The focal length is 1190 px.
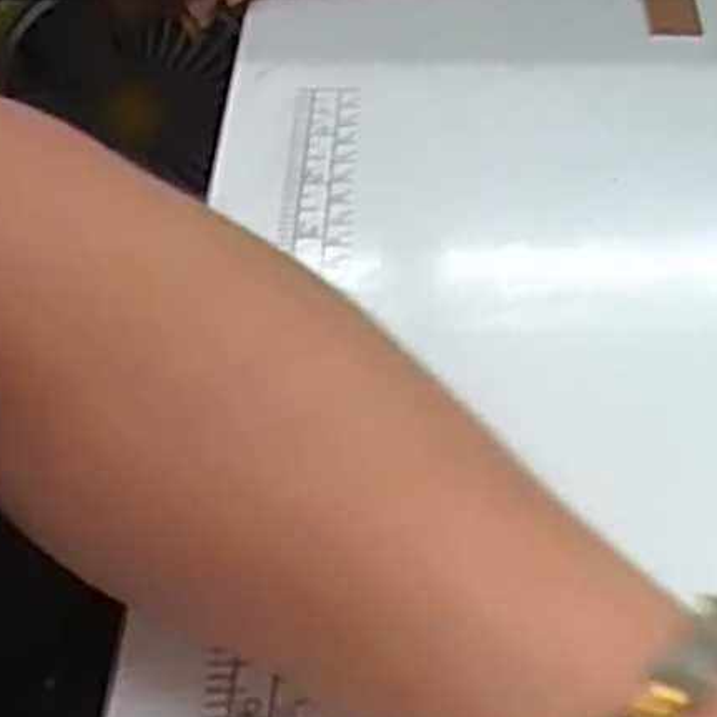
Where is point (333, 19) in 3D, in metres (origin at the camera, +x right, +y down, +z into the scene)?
(-0.010, -0.131, 0.451)

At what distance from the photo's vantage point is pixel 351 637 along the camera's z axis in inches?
8.90

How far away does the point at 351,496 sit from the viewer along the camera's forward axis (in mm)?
221

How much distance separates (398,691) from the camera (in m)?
0.23

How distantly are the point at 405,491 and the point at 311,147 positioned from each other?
0.20m

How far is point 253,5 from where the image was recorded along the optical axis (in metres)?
0.44

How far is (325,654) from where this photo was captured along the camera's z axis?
233 mm

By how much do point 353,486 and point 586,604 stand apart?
1.85 inches

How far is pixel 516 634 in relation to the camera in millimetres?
213

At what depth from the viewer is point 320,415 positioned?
0.733 feet

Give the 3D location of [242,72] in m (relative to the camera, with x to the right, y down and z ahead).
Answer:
(-0.041, -0.101, 0.417)

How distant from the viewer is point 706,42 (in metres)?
0.42

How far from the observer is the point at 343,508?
22.1cm

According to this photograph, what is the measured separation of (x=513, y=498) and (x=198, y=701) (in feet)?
0.31

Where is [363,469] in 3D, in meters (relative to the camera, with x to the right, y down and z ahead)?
(0.001, 0.020, 0.222)
